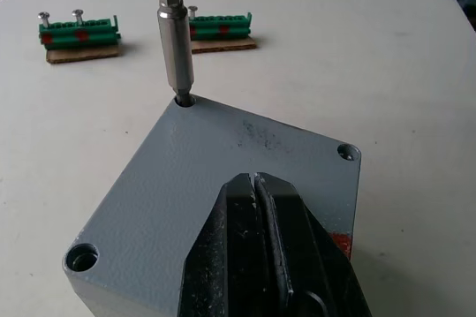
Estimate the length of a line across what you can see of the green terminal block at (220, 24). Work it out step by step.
Physical size ≈ 1.6 cm
Edge pixels: (220, 16), (221, 39)
Size in the image = sqrt((221 - 220)^2 + (39 - 16)^2) = 23 px
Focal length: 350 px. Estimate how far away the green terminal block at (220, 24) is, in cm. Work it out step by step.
Depth = focal length * physical size / size in the image = 350 * 1.6 / 23 = 24.3 cm
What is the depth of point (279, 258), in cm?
6.4
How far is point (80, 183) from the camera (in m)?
0.166
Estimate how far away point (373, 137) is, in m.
0.203
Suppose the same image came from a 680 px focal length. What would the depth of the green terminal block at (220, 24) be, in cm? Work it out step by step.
Depth = focal length * physical size / size in the image = 680 * 1.6 / 23 = 47.3 cm
